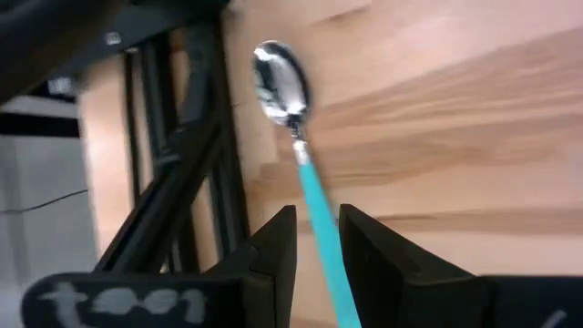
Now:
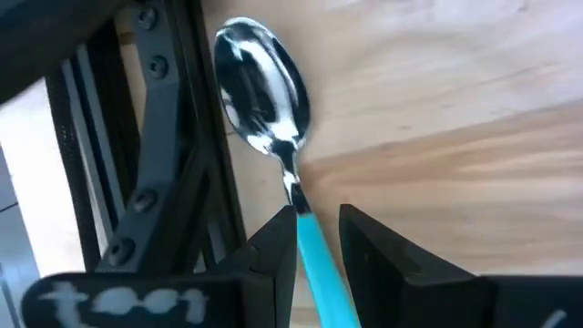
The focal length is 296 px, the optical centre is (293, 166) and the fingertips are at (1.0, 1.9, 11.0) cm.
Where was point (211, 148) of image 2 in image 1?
[225, 113]
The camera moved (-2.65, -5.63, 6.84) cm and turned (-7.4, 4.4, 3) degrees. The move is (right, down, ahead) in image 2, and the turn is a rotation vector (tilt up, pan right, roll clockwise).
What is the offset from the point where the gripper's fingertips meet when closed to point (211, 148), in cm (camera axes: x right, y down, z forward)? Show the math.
In image 1: (225, 113)
Lens distortion: small
With the camera's turn undone = (225, 113) rotated by (7.4, -4.4, -3) degrees = (194, 75)
Shift in y = 75 − 148 = -73 px
Pixels from centre = 75 − 166 = -91 px
Depth = (focal length × move down − pixels from centre × move ahead) ÷ shift = (296 × (-5.63) − (-91) × 6.84) ÷ (-73) = (-1666.48 − (-622.44)) ÷ (-73) = -1044.04 ÷ (-73) = 14.3 cm
Right of the camera = (x − centre x) × depth ÷ focal length = (211 − 293) × 14.3 ÷ 296 = -4.0 cm
Down from the camera = (y − centre y) × depth ÷ focal length = (148 − 166) × 14.3 ÷ 296 = -0.9 cm
From the fingertips = (right, down, depth) − fingertips = (-4.0, -0.9, 14.3) − (1.0, 1.9, 11.0) = (-5.0, -2.8, 3.3) cm
Would closing now pinch that exact spot? no
